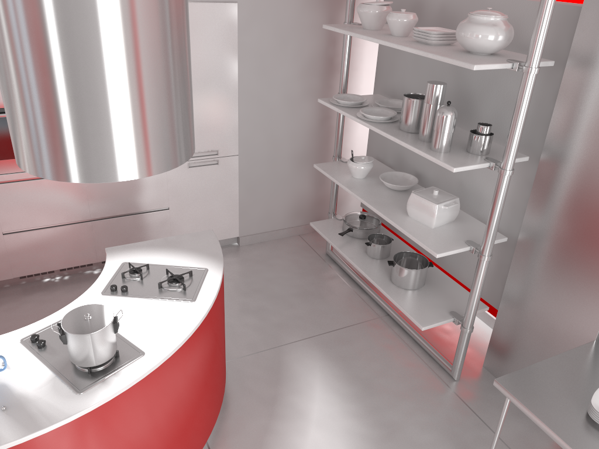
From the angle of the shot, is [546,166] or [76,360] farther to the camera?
[546,166]

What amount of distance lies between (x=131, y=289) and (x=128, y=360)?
502 mm

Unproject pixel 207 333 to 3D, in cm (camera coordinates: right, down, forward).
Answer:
(-43, 51, 244)

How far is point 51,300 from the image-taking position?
151 inches

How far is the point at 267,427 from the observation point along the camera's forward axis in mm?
2906

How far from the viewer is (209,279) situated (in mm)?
2620

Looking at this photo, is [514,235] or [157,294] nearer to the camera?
[157,294]

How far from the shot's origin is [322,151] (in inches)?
183

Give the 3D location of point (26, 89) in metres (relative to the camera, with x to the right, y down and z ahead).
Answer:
(-0.84, -0.42, 1.59)

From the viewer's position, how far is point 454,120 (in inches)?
108

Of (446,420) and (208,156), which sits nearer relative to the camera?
(446,420)

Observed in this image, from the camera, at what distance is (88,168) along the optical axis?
66.4 inches

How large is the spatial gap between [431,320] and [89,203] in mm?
2617

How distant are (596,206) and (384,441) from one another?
1646 mm

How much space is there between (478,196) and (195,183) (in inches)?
86.7

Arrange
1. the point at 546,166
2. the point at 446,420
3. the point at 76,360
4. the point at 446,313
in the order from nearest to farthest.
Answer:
the point at 76,360 < the point at 546,166 < the point at 446,420 < the point at 446,313

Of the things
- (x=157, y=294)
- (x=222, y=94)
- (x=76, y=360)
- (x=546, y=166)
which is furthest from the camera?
(x=222, y=94)

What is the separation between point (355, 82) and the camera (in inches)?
177

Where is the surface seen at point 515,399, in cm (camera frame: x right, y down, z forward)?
(94, 76, 227)

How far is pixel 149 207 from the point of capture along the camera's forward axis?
13.6 feet

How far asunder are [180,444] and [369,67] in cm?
337

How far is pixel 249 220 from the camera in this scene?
4.62 m

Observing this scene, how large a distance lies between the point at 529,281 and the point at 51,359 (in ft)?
8.13
